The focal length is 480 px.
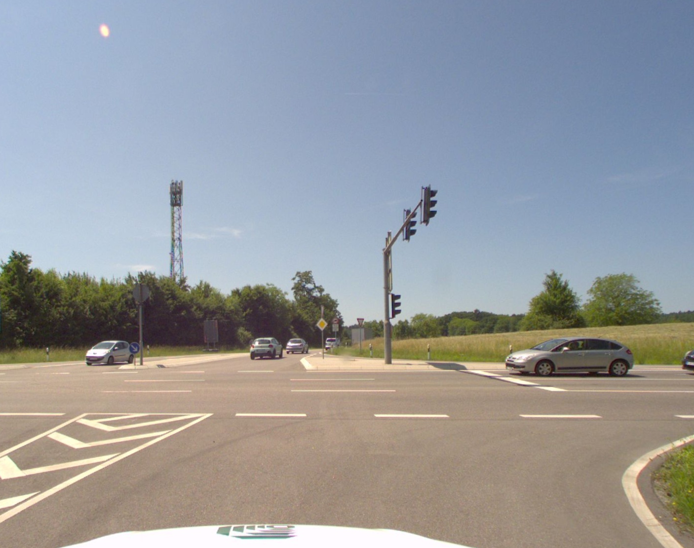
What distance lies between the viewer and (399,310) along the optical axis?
936 inches

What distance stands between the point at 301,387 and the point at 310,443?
7.97m

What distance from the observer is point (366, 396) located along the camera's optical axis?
1300 cm

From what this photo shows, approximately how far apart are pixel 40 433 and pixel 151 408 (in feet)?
10.2

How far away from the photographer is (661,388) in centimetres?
1574

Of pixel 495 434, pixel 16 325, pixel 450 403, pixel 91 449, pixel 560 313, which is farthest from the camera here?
pixel 560 313

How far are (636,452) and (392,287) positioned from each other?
654 inches

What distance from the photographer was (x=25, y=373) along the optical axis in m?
19.6

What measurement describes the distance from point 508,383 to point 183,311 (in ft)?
165

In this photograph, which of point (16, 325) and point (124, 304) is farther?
point (124, 304)

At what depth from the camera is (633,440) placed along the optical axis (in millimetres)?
8017

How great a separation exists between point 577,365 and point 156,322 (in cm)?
4804

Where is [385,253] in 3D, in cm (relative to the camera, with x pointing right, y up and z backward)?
(161, 89, -2426)

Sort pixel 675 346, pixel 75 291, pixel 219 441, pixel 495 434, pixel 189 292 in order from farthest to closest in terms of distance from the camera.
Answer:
pixel 189 292 > pixel 75 291 > pixel 675 346 > pixel 495 434 > pixel 219 441

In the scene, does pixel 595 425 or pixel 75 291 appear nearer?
pixel 595 425

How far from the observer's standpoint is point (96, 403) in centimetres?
1066

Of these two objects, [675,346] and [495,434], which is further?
[675,346]

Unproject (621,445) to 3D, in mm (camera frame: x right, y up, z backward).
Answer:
(3880, -2509, -7643)

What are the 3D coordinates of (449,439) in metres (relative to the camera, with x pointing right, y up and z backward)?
(1.55, -2.57, -7.69)

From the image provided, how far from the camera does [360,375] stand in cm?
1913

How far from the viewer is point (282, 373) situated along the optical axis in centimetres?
2012

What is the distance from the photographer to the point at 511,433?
330 inches

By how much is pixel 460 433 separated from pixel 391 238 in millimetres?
16173
